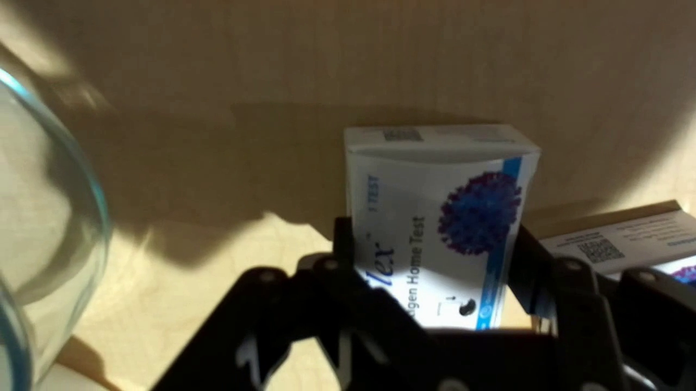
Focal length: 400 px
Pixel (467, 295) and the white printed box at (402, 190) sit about 2in from each other.
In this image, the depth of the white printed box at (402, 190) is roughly 5in.
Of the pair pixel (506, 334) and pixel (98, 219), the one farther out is pixel (98, 219).
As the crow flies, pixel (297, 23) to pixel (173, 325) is 6in.
